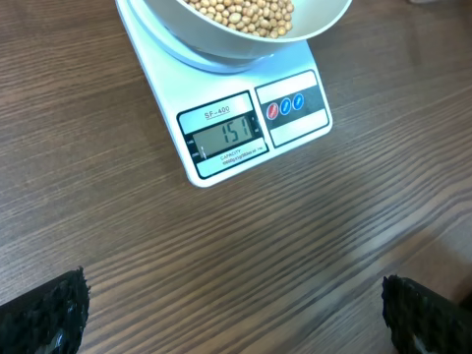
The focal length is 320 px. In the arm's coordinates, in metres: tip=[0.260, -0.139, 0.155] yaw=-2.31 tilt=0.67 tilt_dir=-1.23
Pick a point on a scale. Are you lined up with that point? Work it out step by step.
Scale: at (244, 107)
Where the gripper would land, going straight down: (167, 245)
Gap right in the picture ≈ 0.056 m
Gap up in the picture ≈ 0.113 m
Picture right, in the arm's axes = (cos(yaw), sin(yaw)) = (cos(-2.31), sin(-2.31)) = (-0.674, -0.739)
Picture up, in the arm's axes = (-sin(yaw), cos(yaw)) = (0.739, -0.674)
Move = gap right × picture right + gap up × picture up = 0.056 × (-0.674, -0.739) + 0.113 × (0.739, -0.674) = (0.046, -0.118) m
New position = tip + move = (0.260, -0.139) + (0.046, -0.118) = (0.306, -0.257) m
Distance to move = √(0.046² + (-0.118)²) = 0.127 m
Lined up (within 0.02 m)? 0.127 ≥ 0.02, so no
